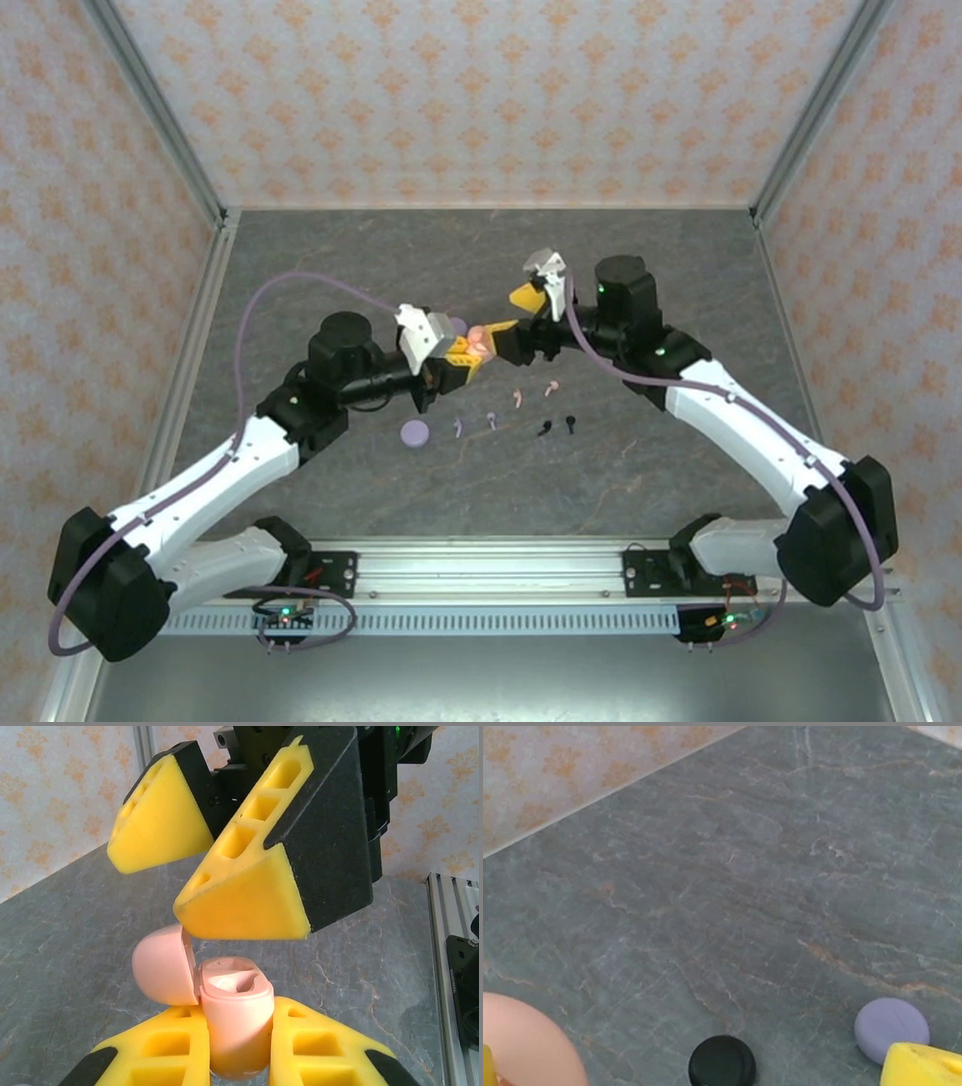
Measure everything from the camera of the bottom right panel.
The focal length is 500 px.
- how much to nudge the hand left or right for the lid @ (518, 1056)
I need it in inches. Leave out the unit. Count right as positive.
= -1.4
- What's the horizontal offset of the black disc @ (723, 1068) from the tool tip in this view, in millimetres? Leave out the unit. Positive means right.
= 24
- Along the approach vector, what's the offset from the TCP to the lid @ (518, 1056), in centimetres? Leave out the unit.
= 0.5
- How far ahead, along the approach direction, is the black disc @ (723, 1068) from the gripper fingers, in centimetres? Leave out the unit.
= 18.9
